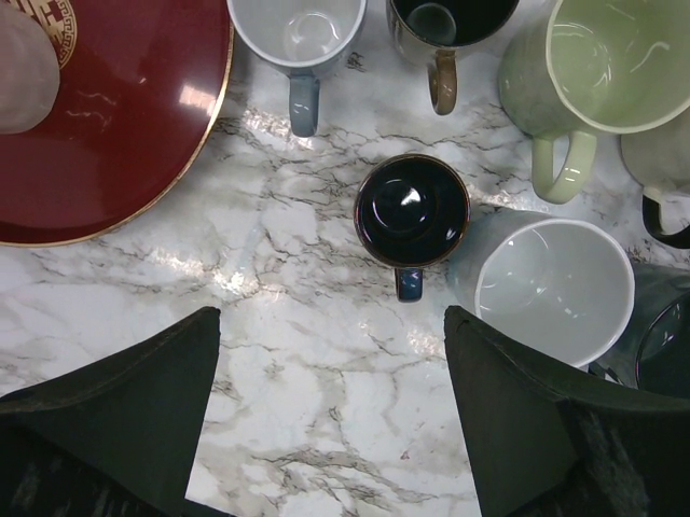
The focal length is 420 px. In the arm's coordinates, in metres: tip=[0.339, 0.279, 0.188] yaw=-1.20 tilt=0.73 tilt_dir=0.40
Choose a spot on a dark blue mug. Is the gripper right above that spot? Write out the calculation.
Dark blue mug: at (413, 199)
Spot straight below the gripper: (345, 254)
Gap right in the picture ≈ 0.048 m
Gap up in the picture ≈ 0.040 m
Picture right, in the arm's axes = (cos(yaw), sin(yaw)) = (cos(-1.20), sin(-1.20)) = (0.362, -0.932)
Picture up, in the arm's axes = (-sin(yaw), cos(yaw)) = (0.932, 0.362)
Move = gap right · picture right + gap up · picture up = 0.048 · (0.362, -0.932) + 0.040 · (0.932, 0.362) = (0.055, -0.030) m
New position = tip + move = (0.339, 0.279) + (0.055, -0.030) = (0.394, 0.249) m
Distance to move = √(0.055² + (-0.030)²) = 0.063 m
Lined up (within 0.02 m)? 0.063 ≥ 0.02, so no
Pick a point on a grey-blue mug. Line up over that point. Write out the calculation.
Grey-blue mug: at (305, 40)
Spot straight below the gripper: (345, 254)
Gap right in the picture ≈ -0.026 m
Gap up in the picture ≈ 0.149 m
Picture right, in the arm's axes = (cos(yaw), sin(yaw)) = (cos(-1.20), sin(-1.20)) = (0.362, -0.932)
Picture up, in the arm's axes = (-sin(yaw), cos(yaw)) = (0.932, 0.362)
Move = gap right · picture right + gap up · picture up = -0.026 · (0.362, -0.932) + 0.149 · (0.932, 0.362) = (0.129, 0.078) m
New position = tip + move = (0.339, 0.279) + (0.129, 0.078) = (0.468, 0.357) m
Distance to move = √(0.129² + 0.078²) = 0.151 m
Lined up to begin with (within 0.02 m)? 0.151 ≥ 0.02, so no
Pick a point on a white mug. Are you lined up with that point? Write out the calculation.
White mug: at (550, 280)
Spot straight below the gripper: (345, 254)
Gap right in the picture ≈ 0.153 m
Gap up in the picture ≈ -0.020 m
Picture right, in the arm's axes = (cos(yaw), sin(yaw)) = (cos(-1.20), sin(-1.20)) = (0.362, -0.932)
Picture up, in the arm's axes = (-sin(yaw), cos(yaw)) = (0.932, 0.362)
Move = gap right · picture right + gap up · picture up = 0.153 · (0.362, -0.932) + (-0.020) · (0.932, 0.362) = (0.037, -0.150) m
New position = tip + move = (0.339, 0.279) + (0.037, -0.150) = (0.376, 0.129) m
Distance to move = √(0.037² + (-0.150)²) = 0.154 m
Lined up (within 0.02 m)? 0.154 ≥ 0.02, so no
